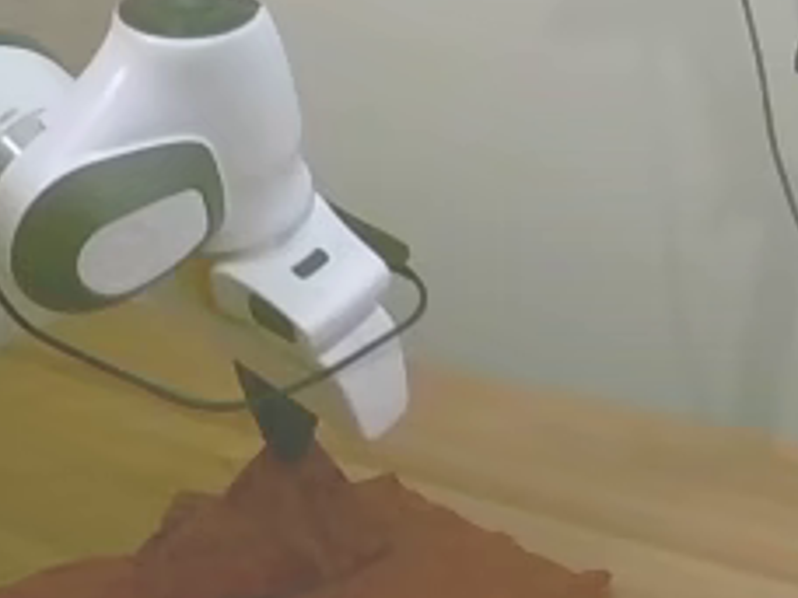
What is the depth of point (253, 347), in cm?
79.3
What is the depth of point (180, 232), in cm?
65.9
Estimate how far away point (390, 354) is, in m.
0.738
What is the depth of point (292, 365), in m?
0.768
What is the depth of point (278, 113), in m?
0.685
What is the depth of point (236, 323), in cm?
79.4
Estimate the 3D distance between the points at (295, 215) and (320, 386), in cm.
10.1
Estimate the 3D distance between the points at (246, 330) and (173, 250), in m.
0.142
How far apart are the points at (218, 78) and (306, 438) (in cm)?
30.4
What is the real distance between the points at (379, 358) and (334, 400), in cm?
4.0
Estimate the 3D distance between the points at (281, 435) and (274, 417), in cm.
1.5
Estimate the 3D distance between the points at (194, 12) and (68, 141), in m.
0.085
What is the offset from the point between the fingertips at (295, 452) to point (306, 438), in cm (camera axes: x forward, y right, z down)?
-1.7, 0.7, -1.2
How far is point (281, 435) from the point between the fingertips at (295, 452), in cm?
3.5
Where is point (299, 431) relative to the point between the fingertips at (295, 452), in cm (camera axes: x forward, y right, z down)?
-3.0, 0.3, -2.0
